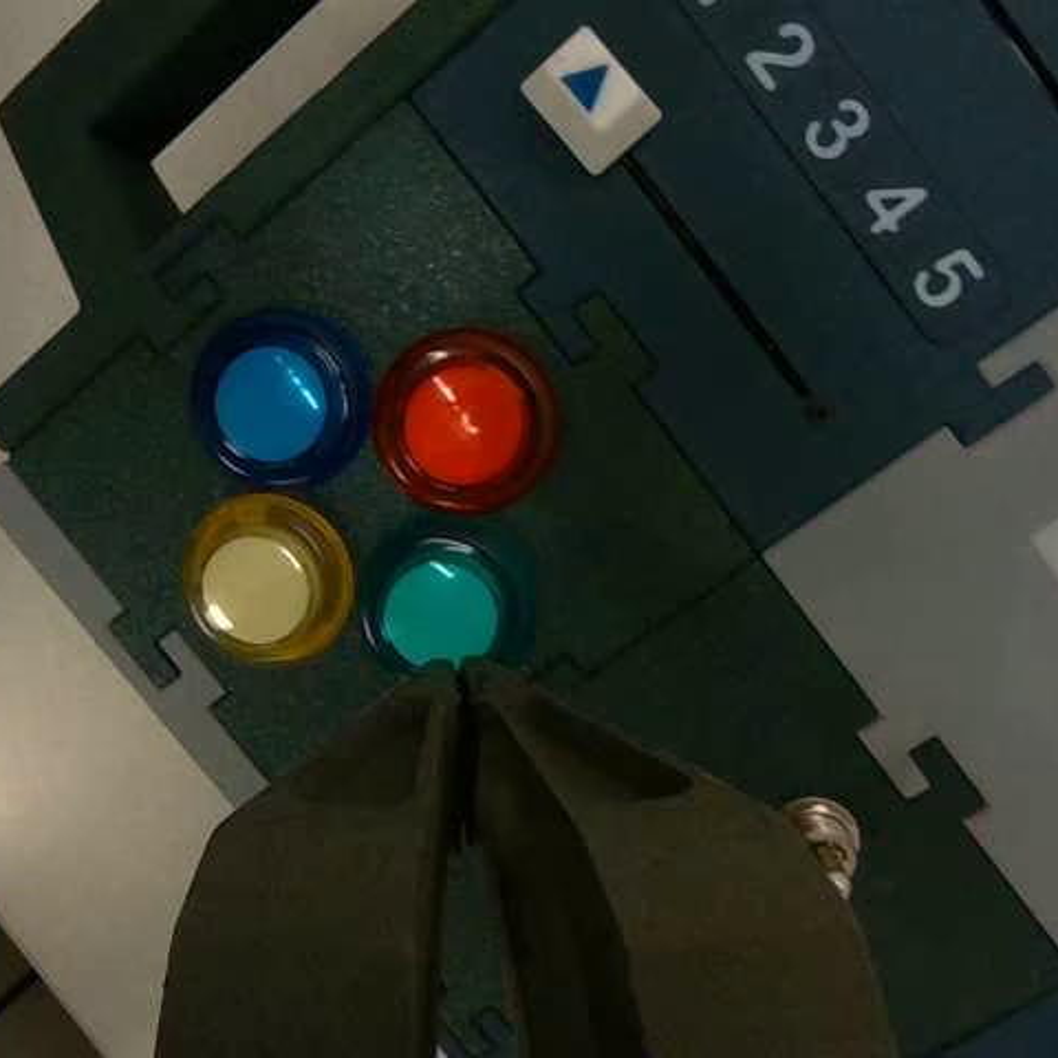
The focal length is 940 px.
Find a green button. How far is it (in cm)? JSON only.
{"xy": [441, 616], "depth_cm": 16.5}
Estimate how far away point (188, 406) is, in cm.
16.9
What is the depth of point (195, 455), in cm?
17.3
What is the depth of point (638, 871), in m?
0.075
